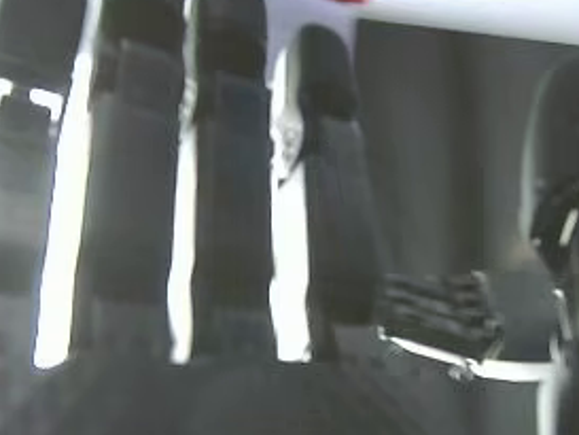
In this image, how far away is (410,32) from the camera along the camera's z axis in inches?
34.43

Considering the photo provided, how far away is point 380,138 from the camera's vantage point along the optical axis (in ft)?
2.92

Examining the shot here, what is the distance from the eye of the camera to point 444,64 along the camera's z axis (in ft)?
2.82

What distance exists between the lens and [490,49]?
2.760ft
